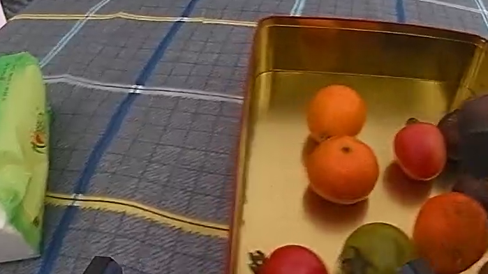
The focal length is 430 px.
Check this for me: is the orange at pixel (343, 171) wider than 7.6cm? No
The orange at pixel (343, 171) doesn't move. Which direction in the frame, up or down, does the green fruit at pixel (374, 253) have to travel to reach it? up
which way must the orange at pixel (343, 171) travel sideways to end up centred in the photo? left
